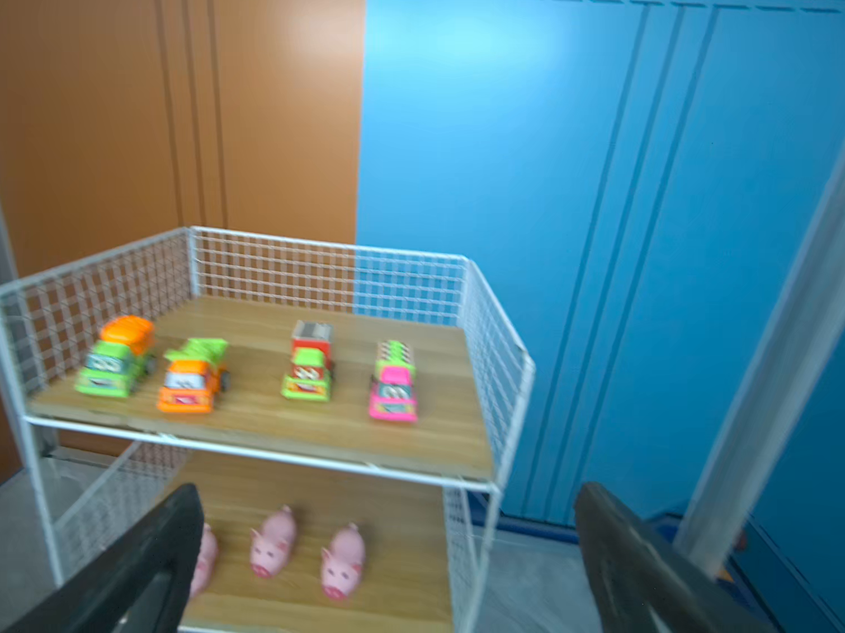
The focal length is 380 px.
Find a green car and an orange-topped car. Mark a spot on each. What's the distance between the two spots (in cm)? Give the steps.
Green car: pixel (119, 363), depth ~ 24.5 cm
Orange-topped car: pixel (197, 375), depth ~ 23.5 cm
Gap in the image plane ~ 5.6 cm
Depth gap = 24.5 - 23.5 = 1.0 cm
Total distance = sqrt(gap in the image plane**2 + depth gap**2) = sqrt(5.6**2 + 1.0**2) = 5.7 cm
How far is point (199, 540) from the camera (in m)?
0.095
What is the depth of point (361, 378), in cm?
29.1
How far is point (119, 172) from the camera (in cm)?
57.7
